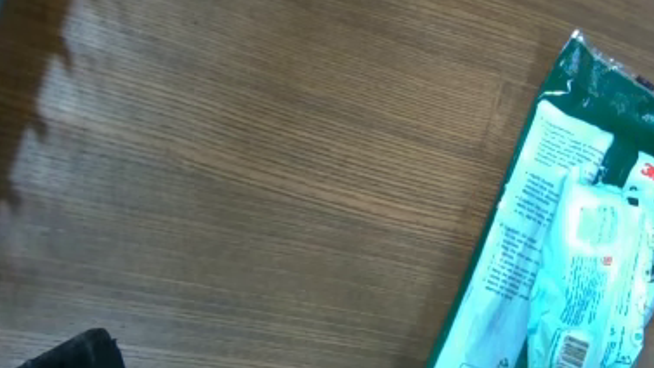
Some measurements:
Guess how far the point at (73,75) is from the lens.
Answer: It's about 295 millimeters away.
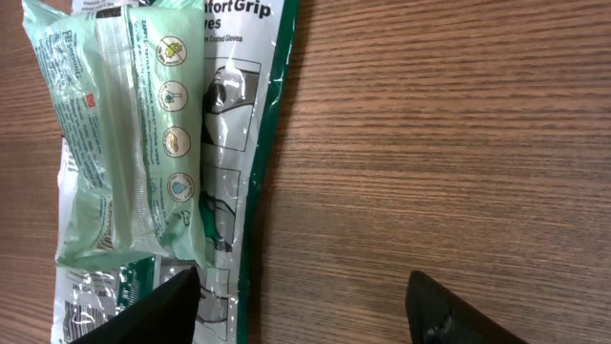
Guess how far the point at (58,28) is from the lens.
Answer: It's about 129 millimeters away.
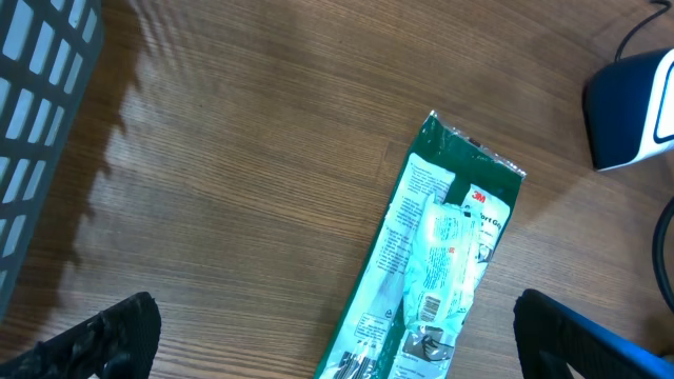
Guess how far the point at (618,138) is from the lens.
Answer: It's about 361 millimeters away.
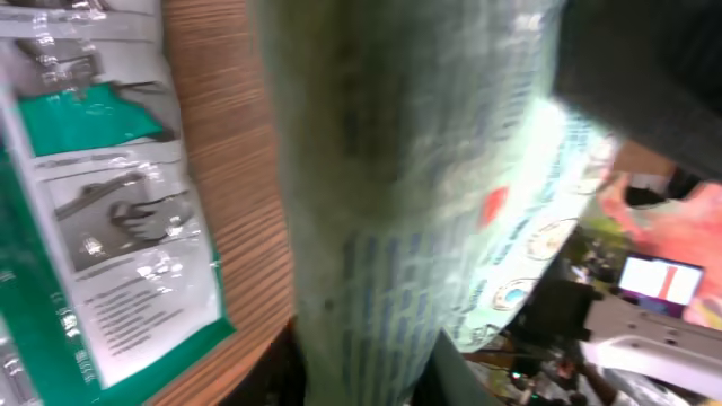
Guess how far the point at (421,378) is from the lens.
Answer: It's about 69 millimeters away.
